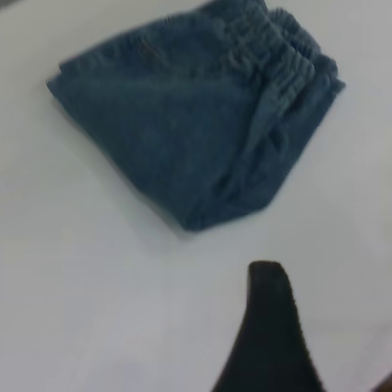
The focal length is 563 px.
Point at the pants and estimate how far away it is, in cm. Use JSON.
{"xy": [191, 123], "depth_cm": 56.9}
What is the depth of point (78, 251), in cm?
56.8
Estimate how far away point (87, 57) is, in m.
0.598
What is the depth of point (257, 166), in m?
0.582
